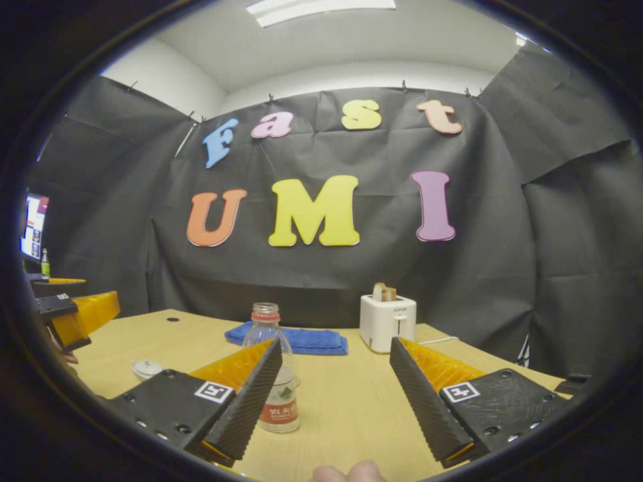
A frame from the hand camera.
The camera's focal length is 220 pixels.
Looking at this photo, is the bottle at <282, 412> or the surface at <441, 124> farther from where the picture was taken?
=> surface at <441, 124>
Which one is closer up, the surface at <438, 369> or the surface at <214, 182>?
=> surface at <438, 369>
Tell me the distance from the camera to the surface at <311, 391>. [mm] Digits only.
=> 305
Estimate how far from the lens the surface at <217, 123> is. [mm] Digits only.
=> 1117
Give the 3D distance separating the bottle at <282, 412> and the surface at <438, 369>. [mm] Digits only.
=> 208
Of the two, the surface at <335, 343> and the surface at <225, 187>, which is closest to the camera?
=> surface at <335, 343>
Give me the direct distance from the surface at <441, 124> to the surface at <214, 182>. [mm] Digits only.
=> 1143
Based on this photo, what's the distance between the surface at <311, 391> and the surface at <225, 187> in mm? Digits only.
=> 989
